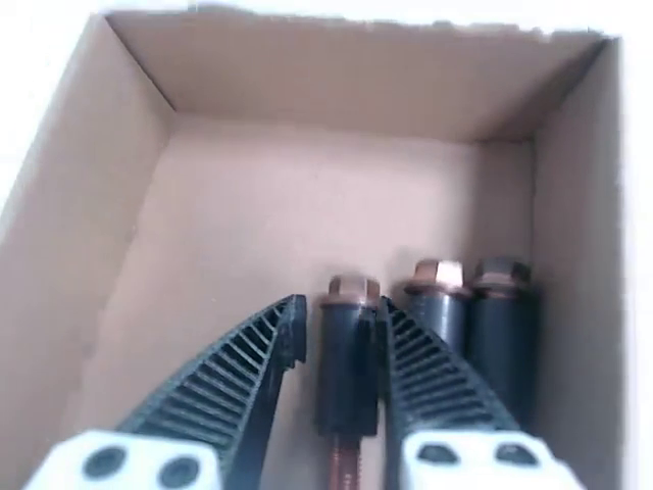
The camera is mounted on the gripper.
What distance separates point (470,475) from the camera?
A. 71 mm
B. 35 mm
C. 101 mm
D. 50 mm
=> A. 71 mm
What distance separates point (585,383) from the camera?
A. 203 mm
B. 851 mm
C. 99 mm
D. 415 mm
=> C. 99 mm
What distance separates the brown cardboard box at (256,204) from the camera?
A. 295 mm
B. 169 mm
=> B. 169 mm
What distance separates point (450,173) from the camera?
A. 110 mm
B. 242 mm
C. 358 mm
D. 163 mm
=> D. 163 mm
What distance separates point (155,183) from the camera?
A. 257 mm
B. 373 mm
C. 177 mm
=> C. 177 mm
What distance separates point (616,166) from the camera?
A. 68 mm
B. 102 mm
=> B. 102 mm
